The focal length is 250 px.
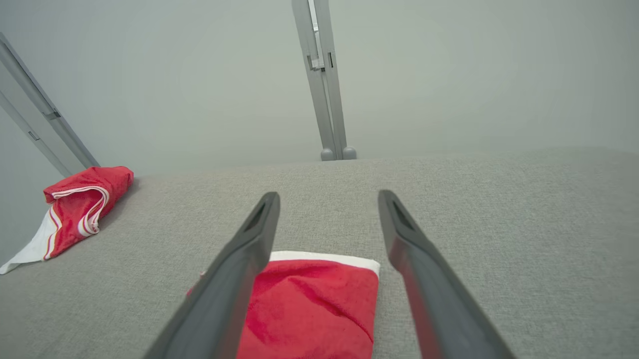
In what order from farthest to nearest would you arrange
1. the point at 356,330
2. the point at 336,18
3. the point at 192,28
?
the point at 192,28
the point at 336,18
the point at 356,330

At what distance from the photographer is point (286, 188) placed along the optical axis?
387mm

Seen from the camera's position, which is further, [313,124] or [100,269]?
[313,124]

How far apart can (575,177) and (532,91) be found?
14.26 inches

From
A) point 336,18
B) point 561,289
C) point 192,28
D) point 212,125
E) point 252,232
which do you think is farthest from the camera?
point 212,125

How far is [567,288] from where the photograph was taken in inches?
7.83

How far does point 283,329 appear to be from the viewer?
170 millimetres

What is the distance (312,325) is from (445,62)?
1.998 ft

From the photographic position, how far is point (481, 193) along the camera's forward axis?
305 mm

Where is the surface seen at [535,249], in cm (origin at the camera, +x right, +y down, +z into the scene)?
(20.9, 6.8, 23.2)

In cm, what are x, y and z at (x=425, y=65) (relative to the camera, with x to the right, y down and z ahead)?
(24.7, -26.5, 56.8)

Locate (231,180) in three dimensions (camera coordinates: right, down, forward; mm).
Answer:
(-157, 3, 441)

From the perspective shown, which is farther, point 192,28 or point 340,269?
point 192,28

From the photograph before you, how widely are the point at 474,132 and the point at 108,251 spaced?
797mm

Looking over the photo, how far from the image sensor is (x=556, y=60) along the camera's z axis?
20.04 inches

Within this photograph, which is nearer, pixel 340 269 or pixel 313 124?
pixel 340 269

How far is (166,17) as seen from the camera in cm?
60.5

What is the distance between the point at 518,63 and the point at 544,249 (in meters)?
0.493

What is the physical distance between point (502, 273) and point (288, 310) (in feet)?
0.635

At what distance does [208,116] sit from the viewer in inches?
29.89

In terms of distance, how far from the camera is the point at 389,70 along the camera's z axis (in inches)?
23.14

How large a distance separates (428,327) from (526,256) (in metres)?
0.240

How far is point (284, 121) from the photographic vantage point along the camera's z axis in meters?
0.722
